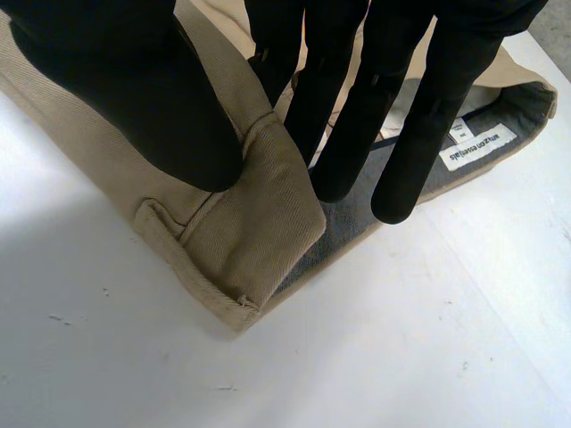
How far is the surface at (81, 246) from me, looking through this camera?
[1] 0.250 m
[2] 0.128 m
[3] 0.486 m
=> 2
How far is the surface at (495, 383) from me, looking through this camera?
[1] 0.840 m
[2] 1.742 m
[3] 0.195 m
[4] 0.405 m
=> 3
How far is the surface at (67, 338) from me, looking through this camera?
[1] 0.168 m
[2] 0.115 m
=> 2
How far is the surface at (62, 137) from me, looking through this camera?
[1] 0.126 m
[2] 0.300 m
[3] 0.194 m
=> 1
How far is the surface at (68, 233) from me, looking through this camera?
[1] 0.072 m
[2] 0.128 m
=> 2
